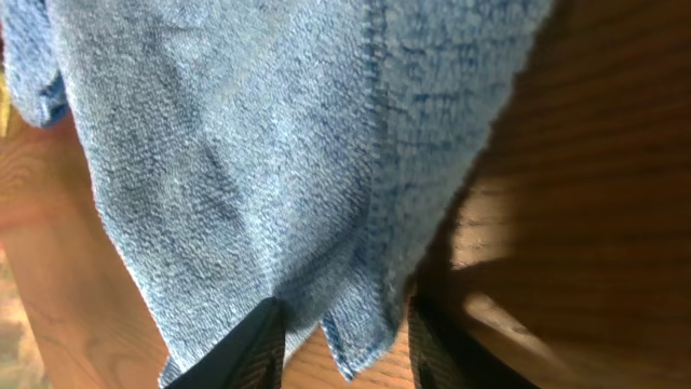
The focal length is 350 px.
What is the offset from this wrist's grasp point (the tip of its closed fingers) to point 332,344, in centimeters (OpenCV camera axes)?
(-0.3, 0.9, 0.6)

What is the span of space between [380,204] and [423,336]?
0.029m

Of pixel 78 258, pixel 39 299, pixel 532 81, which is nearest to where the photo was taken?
pixel 532 81

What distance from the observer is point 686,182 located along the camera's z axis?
0.054 meters

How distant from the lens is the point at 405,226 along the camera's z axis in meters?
0.079

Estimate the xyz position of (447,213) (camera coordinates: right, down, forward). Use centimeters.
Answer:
(2.4, 0.5, 8.0)

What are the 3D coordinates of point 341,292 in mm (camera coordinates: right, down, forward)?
(0, 26, 92)

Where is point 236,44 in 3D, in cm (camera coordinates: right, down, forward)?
(-2.9, -4.1, 9.7)

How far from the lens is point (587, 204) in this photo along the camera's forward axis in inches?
2.47

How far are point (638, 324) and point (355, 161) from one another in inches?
2.38

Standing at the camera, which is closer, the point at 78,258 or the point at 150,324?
the point at 150,324

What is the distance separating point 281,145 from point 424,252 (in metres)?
0.045

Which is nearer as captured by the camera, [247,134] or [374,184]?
[374,184]

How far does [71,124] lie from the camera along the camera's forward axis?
9.28 inches

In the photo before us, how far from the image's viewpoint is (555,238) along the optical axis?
0.221ft

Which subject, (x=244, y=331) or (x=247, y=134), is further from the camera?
(x=247, y=134)

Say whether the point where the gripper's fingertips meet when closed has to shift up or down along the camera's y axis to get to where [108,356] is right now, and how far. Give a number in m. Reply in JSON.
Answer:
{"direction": "down", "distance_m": 0.119}

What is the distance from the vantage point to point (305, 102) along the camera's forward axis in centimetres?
8.2

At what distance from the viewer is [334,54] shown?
0.243ft

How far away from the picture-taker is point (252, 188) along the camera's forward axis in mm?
99

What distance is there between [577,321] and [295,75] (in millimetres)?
80

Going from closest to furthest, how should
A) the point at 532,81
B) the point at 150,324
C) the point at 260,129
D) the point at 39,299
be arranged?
the point at 532,81 < the point at 260,129 < the point at 150,324 < the point at 39,299

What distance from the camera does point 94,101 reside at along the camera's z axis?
0.376ft

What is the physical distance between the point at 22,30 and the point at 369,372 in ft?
0.663

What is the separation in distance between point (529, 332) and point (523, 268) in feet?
0.048

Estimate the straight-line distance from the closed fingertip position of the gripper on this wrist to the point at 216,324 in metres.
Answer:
0.044

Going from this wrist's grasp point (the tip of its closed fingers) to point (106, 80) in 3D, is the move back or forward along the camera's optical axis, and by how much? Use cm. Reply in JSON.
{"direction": "forward", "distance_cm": 2.0}
